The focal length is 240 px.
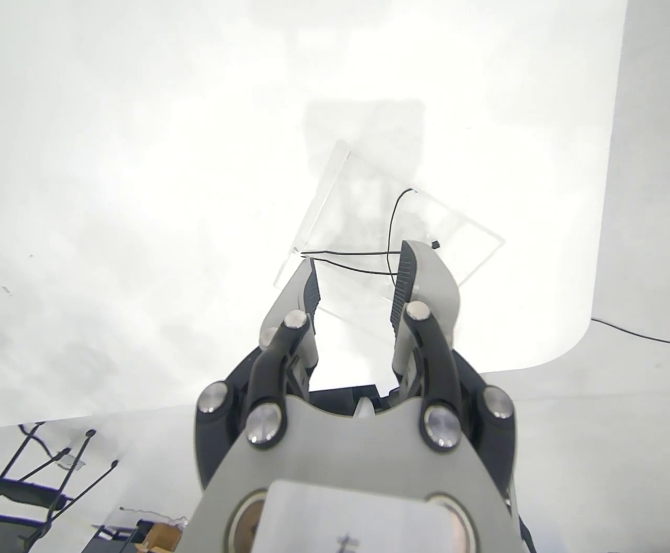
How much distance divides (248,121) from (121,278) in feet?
0.64

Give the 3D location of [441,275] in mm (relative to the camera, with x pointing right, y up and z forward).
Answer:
(35, -7, 95)

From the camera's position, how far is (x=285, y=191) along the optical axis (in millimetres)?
156

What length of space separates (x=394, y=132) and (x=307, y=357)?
12.5cm

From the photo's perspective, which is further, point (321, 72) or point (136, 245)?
point (136, 245)

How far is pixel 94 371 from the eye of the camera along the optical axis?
11.51 inches

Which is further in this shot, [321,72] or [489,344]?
[489,344]

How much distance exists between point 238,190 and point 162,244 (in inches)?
3.51

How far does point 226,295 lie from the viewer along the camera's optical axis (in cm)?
20.8

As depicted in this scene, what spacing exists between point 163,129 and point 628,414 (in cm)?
198.4

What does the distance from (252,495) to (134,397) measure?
404mm

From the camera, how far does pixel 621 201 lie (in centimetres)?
72.0

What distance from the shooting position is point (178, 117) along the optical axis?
0.468 feet

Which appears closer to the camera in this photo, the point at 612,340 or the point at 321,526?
the point at 321,526

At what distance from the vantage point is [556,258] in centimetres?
15.4

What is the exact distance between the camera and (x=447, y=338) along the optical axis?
84 millimetres

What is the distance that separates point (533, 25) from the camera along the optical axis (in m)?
0.11

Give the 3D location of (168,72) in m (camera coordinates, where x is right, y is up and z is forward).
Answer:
(-0.106, 0.106, 0.132)

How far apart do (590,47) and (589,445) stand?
2046 mm

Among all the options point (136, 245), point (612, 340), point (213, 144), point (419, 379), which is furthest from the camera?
point (612, 340)

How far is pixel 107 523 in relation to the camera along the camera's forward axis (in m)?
3.02

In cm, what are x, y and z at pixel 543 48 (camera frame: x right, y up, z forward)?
(8.8, 9.8, 10.9)

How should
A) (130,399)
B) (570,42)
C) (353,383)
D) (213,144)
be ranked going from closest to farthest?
1. (570,42)
2. (213,144)
3. (353,383)
4. (130,399)
